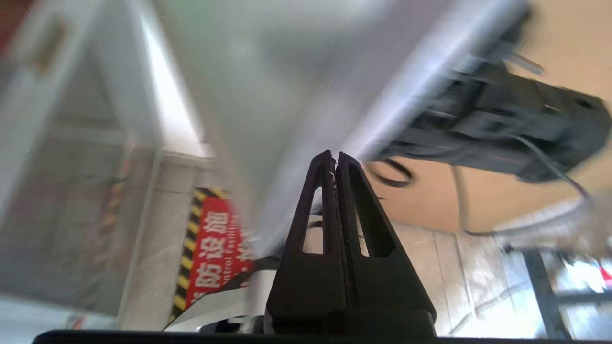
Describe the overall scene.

A black two-fingered gripper points into an indoor space with a pale tiled floor. A blurry pale panel crosses the middle of the view, with dark equipment and a cable to its right against a tan surface. On the floor to the left is a red marking with white Chinese characters and a yellow and black striped border.

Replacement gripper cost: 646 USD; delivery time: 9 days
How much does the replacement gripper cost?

The replacement gripper costs 646 USD.

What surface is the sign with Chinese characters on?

On the tiled floor.

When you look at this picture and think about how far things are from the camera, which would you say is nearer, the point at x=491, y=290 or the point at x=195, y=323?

the point at x=195, y=323

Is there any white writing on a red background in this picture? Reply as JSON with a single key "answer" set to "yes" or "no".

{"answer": "yes"}

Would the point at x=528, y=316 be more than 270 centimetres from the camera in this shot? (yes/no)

no

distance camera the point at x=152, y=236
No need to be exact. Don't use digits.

one hundred twenty-seven centimetres

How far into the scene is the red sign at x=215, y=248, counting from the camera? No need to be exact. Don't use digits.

one hundred thirty-three centimetres

